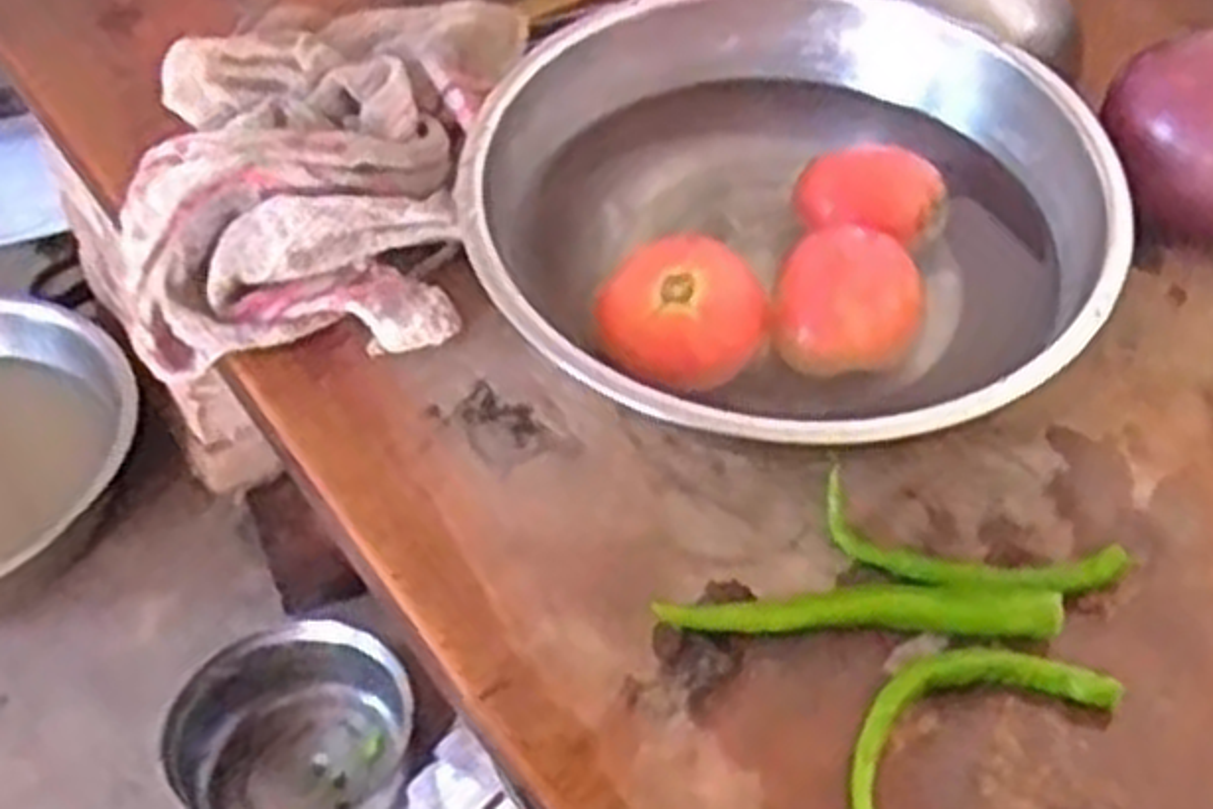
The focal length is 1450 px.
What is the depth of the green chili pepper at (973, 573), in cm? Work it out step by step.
Edges: (826, 498), (1122, 577)
Actual size: about 10.7 cm
Size in the image = sqrt((1122 - 826)^2 + (577 - 498)^2) = 306 px
Distance from the camera = focal length * actual size / size in the image = 1450 * 10.7 / 306 = 50.7 cm
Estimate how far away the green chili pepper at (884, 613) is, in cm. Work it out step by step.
Edges: (652, 605), (1064, 613)
Actual size: about 13.9 cm
Size in the image = sqrt((1064 - 652)^2 + (613 - 605)^2) = 412 px
Distance from the camera = focal length * actual size / size in the image = 1450 * 13.9 / 412 = 48.9 cm
